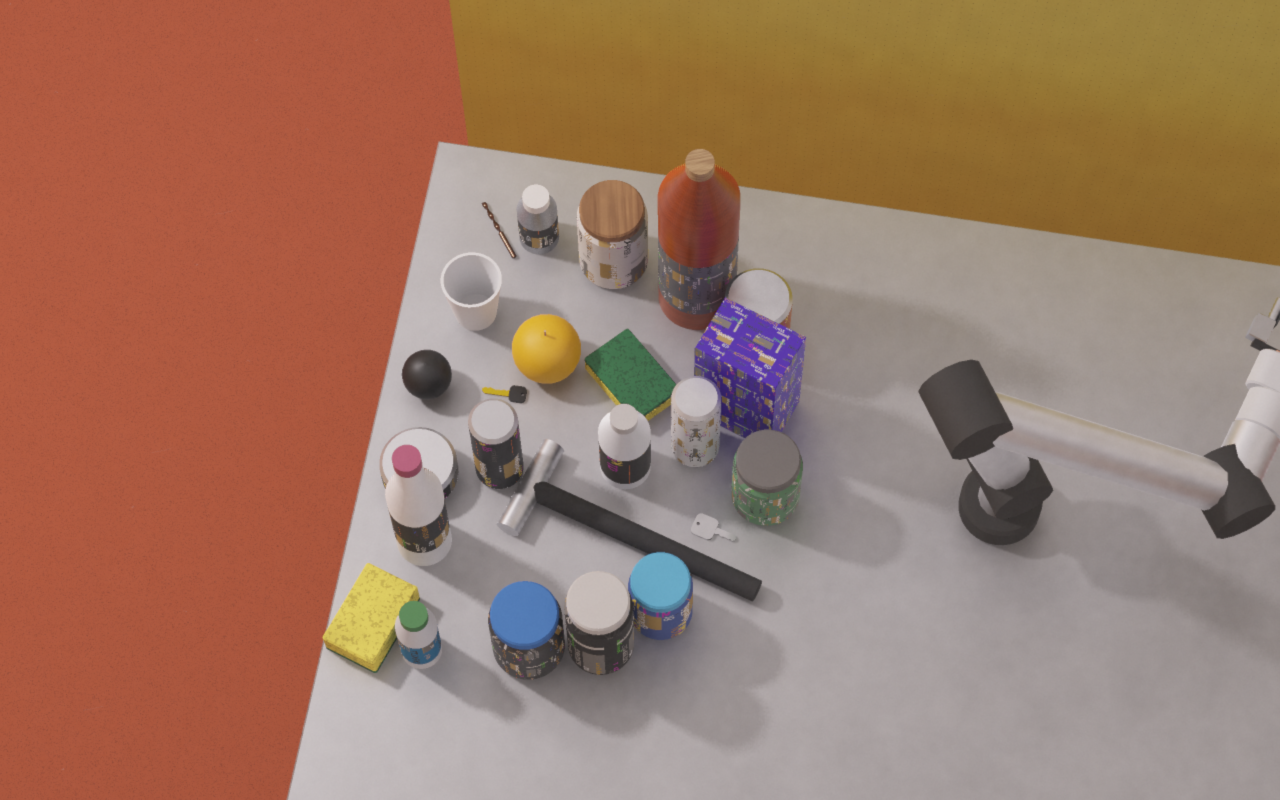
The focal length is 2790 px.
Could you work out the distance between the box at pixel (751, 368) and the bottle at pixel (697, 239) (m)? 0.15
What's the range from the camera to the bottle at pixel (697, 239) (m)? 2.94
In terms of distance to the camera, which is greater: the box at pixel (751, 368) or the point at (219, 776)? point at (219, 776)
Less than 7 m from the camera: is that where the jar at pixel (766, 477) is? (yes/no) yes
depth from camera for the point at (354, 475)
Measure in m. 3.82
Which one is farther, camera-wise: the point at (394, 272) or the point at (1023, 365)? point at (394, 272)
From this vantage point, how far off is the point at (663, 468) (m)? 3.07
